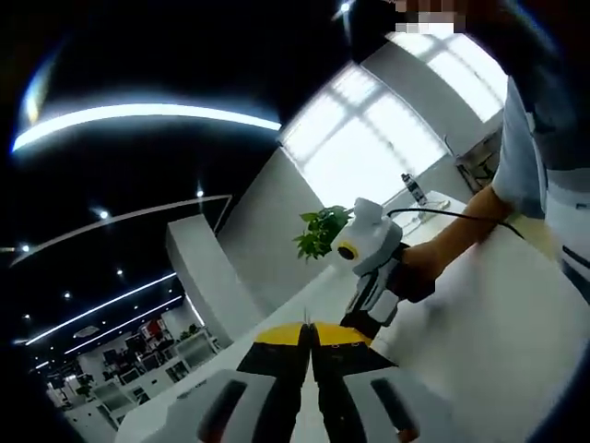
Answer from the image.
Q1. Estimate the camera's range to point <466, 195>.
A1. 163.4 centimeters.

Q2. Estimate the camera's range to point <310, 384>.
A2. 23.1 centimeters.

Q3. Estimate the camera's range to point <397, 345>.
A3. 19.9 centimeters.

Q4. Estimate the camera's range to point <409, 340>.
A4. 19.2 centimeters.

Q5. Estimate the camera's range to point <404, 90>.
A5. 164.1 centimeters.

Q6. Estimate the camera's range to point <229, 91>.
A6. 169.7 centimeters.

